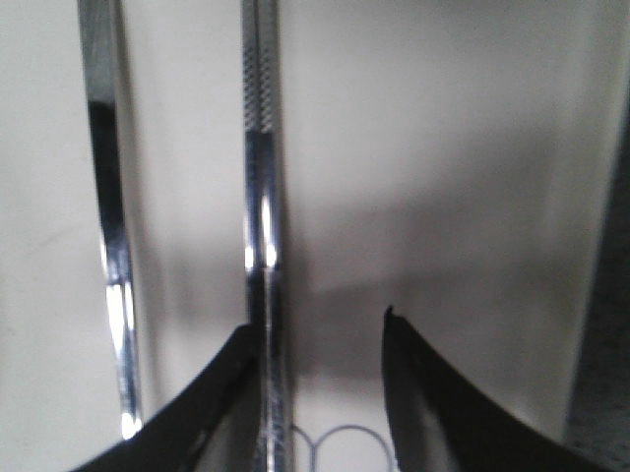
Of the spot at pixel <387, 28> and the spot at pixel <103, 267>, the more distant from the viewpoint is the spot at pixel <103, 267>.
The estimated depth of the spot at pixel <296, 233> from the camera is 13.0 cm.
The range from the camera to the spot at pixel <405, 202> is 12.5 cm.
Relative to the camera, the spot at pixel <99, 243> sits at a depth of 13.6 cm.
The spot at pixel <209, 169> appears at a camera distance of 12.9 cm.
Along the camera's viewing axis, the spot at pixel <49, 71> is 12.8 cm out.
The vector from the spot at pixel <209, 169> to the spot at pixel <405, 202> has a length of 5.2 cm.
